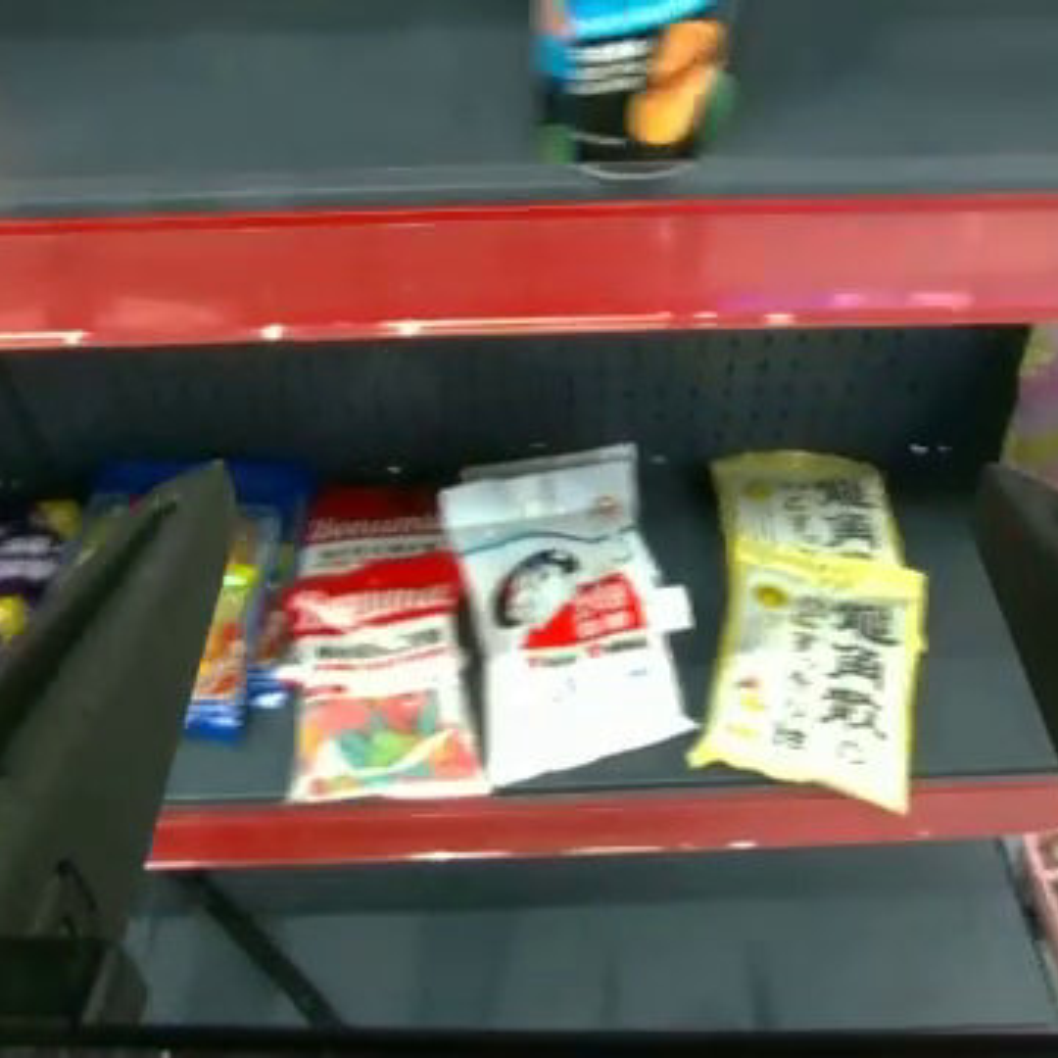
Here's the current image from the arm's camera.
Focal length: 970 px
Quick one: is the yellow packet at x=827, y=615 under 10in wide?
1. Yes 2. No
1.
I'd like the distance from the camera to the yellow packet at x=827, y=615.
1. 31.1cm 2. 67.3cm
2.
